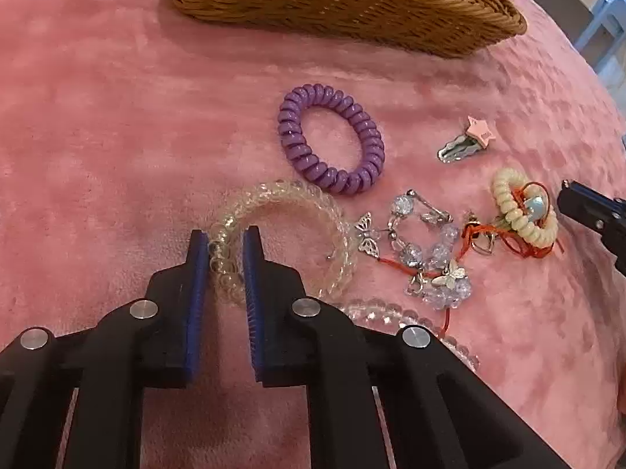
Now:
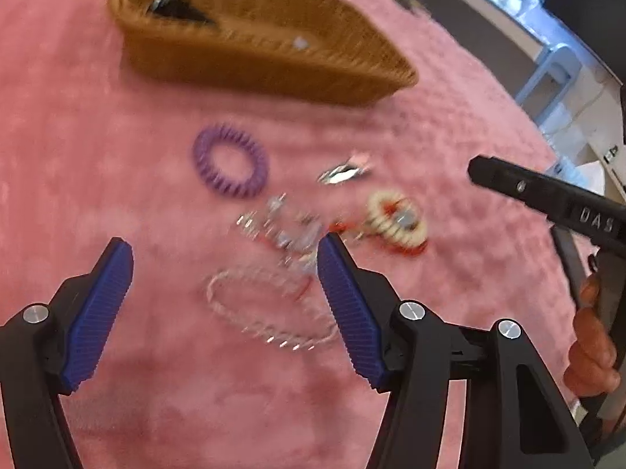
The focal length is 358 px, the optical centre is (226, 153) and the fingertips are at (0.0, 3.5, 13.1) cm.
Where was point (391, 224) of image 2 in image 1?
[527, 220]
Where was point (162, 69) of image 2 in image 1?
[217, 10]
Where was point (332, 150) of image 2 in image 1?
[446, 116]
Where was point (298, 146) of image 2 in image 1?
[407, 111]
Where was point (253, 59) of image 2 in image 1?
out of view
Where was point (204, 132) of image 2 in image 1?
[292, 95]
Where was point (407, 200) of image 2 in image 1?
[535, 184]
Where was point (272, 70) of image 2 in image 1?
[365, 6]
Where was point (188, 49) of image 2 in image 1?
out of view
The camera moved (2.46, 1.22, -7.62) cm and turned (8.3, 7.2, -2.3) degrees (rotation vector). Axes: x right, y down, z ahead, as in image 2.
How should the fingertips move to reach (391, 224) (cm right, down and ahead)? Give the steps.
In image 1: (527, 220)
Lens distortion: too large to triangulate
Depth by eye: about 22.2 cm
Right of the camera: about 11.3 cm
Down from the camera: about 4.9 cm
From the fingertips = (right, down, depth) - fingertips = (11.3, 4.9, 22.2) - (0.0, 3.5, 13.1) = (11.3, 1.4, 9.1) cm
Between the fingers? no
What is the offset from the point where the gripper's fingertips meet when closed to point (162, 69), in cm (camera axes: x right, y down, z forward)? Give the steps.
In image 1: (217, 10)
Lens distortion: too large to triangulate
Depth by eye: about 26.9 cm
Right of the camera: about -5.0 cm
Down from the camera: about -6.5 cm
From the fingertips = (right, down, depth) - fingertips = (-5.0, -6.5, 26.9) - (0.0, 3.5, 13.1) = (-5.0, -10.0, 13.8) cm
Between the fingers? no
